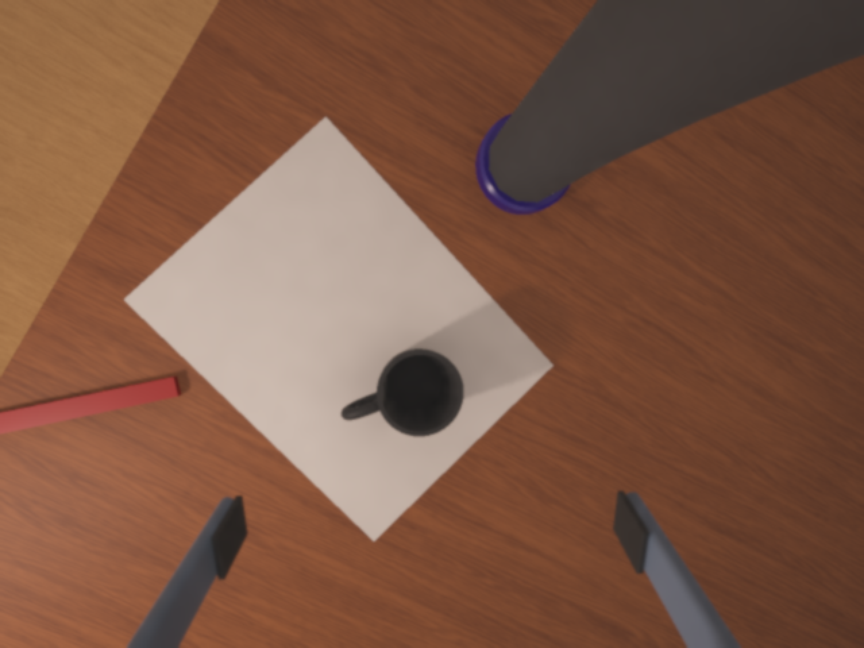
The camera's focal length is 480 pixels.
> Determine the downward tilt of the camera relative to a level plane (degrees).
83
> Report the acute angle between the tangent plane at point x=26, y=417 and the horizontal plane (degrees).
0
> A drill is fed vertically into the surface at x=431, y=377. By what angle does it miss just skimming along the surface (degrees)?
90
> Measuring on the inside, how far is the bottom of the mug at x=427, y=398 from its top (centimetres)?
6
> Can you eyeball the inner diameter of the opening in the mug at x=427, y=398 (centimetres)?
6
